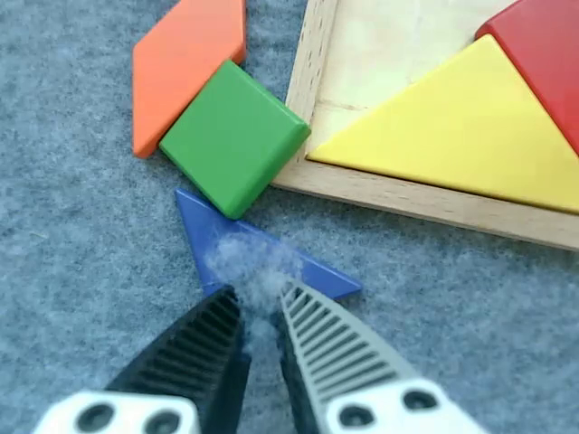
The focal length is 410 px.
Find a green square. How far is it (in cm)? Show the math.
Position in the image: (236, 136)
Opposite edges: (195, 183), (271, 94)
Size in the image = sqrt((271 - 195)^2 + (183 - 94)^2) = 117 px
True size ≈ 3.5 cm
Distance = focal length * true size / size in the image = 410 * 3.5 / 117 = 12.3 cm
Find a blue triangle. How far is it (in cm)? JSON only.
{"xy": [205, 223], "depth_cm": 12.4}
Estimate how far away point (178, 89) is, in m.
0.126
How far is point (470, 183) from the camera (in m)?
0.122
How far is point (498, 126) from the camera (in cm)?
12.3
